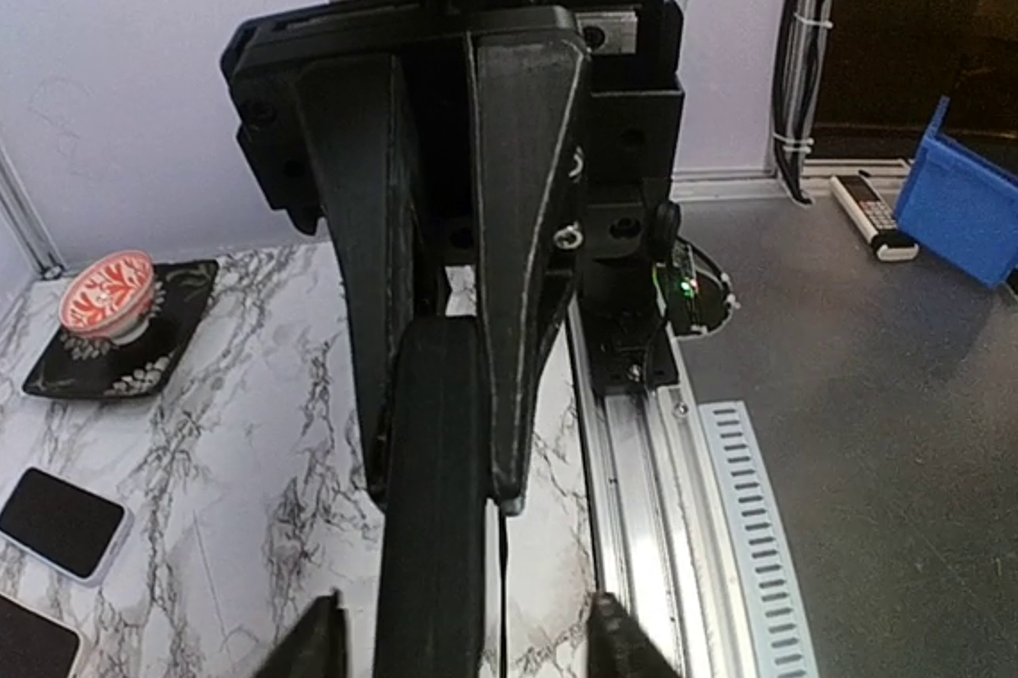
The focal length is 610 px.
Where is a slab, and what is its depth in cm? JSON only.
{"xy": [432, 550], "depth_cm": 6.7}
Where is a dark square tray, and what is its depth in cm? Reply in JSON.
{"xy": [172, 340], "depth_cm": 55.0}
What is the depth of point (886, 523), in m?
0.332
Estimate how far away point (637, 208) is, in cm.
14.3
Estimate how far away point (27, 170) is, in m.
0.673
